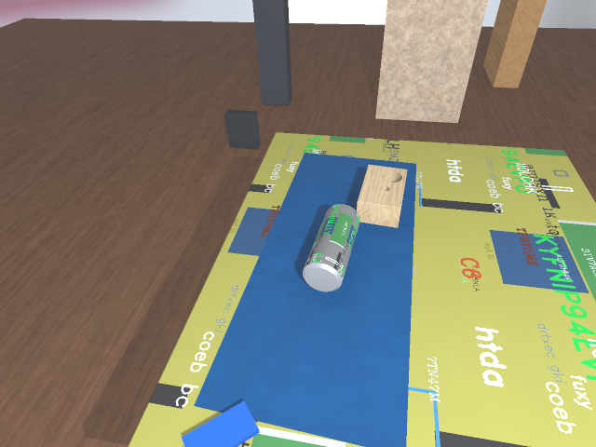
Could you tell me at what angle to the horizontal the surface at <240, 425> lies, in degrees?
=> 0
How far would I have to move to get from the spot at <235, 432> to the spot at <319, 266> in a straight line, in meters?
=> 0.21
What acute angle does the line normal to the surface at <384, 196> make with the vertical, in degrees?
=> 0
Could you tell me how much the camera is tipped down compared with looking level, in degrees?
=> 41
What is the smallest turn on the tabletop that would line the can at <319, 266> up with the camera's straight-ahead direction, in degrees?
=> 19
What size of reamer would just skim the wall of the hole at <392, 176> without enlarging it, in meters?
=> 0.03
